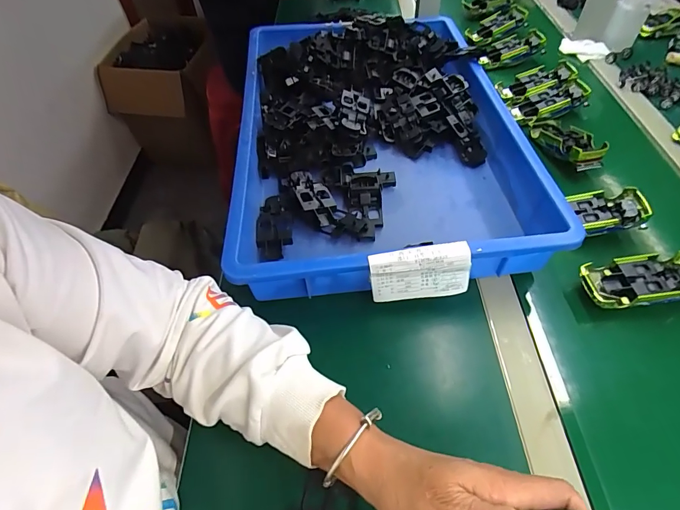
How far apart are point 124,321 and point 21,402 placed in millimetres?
81

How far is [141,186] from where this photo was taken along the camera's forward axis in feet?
5.594

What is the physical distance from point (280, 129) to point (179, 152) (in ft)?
3.887

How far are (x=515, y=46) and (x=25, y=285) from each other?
86.0cm

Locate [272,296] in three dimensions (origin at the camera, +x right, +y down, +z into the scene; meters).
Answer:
(-0.072, 0.045, 0.424)

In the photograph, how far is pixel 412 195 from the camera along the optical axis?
0.527 m

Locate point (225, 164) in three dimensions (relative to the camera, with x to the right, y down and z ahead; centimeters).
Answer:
(-40.5, -32.2, 140.1)

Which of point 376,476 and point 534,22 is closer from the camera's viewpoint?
point 376,476

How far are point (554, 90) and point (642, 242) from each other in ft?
1.034

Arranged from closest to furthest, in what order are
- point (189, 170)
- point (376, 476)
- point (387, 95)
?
point (376, 476)
point (387, 95)
point (189, 170)

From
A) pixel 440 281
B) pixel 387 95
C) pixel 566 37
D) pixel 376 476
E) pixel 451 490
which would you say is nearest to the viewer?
pixel 451 490

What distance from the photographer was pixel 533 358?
0.386 meters

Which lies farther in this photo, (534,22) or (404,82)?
(534,22)

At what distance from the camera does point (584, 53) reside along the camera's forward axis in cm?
75.9

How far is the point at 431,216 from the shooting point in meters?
0.502

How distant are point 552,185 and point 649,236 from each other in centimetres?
18.3

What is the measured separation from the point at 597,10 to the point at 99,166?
1375 mm

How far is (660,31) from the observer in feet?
2.626

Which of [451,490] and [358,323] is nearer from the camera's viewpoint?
[451,490]

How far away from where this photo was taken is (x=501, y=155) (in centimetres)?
51.6

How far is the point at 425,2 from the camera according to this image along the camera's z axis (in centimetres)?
75.7

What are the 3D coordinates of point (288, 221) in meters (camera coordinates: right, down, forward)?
(-0.063, -0.042, 0.487)

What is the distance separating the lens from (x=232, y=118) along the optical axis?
47.39 inches
